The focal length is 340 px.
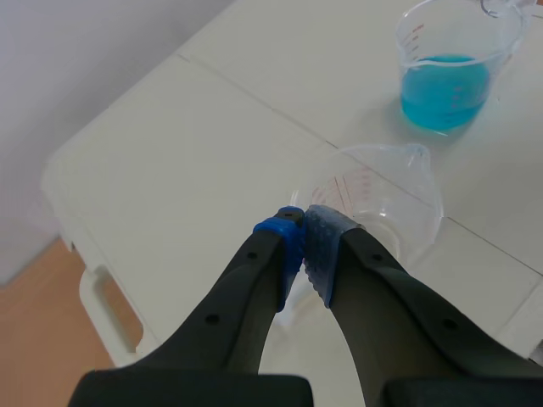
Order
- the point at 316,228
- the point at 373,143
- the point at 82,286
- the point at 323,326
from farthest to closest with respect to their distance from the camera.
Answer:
the point at 82,286
the point at 373,143
the point at 323,326
the point at 316,228

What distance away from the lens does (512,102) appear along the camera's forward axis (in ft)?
1.05

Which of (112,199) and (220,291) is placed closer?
(220,291)

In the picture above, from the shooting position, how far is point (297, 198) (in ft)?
1.09

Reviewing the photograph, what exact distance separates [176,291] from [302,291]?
0.404ft

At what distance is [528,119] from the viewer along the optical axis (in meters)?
0.31

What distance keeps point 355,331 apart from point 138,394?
6.3cm

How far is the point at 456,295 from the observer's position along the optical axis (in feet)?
0.83

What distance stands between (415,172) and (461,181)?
0.04 m

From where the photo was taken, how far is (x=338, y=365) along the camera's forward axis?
253mm

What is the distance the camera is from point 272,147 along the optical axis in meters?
0.37

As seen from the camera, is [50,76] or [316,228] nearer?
[316,228]

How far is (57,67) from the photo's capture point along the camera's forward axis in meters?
0.53

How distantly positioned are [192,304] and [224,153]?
6.92 inches

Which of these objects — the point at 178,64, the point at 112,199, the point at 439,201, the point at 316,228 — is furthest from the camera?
the point at 178,64

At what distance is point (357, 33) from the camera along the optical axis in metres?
0.43

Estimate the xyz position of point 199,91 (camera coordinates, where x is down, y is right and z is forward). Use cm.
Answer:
(-16.3, -10.2, 45.6)

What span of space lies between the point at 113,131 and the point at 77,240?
166 mm

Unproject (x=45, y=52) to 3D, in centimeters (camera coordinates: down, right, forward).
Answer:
(-24.4, -35.5, 51.1)

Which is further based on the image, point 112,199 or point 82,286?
point 112,199

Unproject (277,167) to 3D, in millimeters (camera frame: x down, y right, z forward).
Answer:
(-46, 4, 360)

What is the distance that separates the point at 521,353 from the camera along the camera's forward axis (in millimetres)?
227

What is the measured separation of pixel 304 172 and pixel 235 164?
0.268ft
